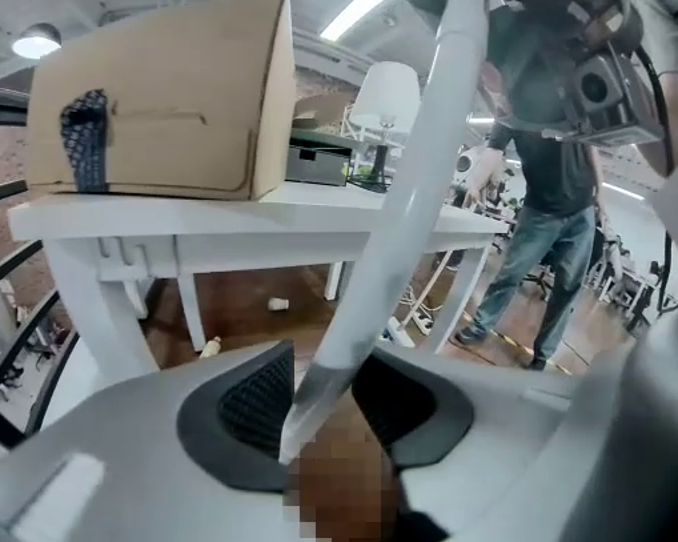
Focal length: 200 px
Query: What's the range from the camera to the spot at pixel 171,320? Measure in mm. Number only.
Result: 845
Query: Can you estimate how far the spot at pixel 345,422 is from the spot at pixel 223,261? Measure in mm. Number only.
Result: 812
Query: Which sits in front relative to the camera, the spot at pixel 345,422 or the spot at pixel 223,261?
Result: spot at pixel 223,261
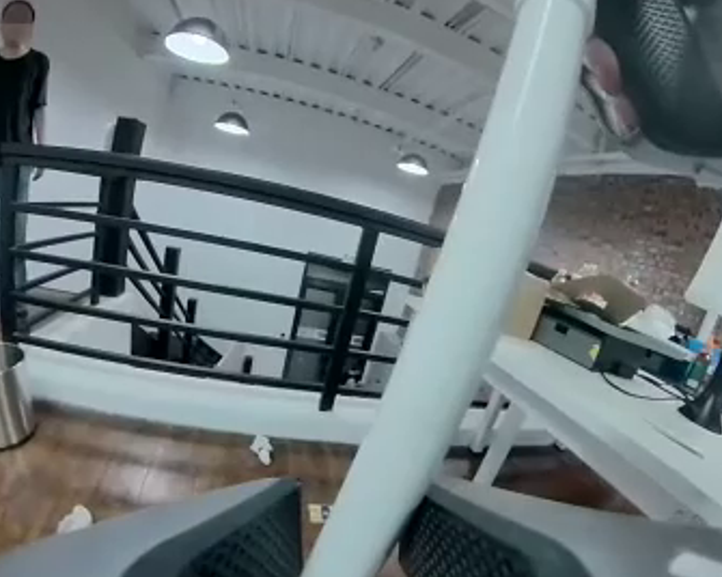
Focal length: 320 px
Query: What's the range from the camera to the spot at pixel 210,224? Measure in mm. Number only.
Result: 5788
Query: Can you estimate how far the spot at pixel 102,93 is from the spot at pixel 283,130? Measure in mm. Number only.
Result: 3368
Query: Which sits in front relative to the camera, the spot at pixel 630,229 or the spot at pixel 369,85?
Result: spot at pixel 630,229
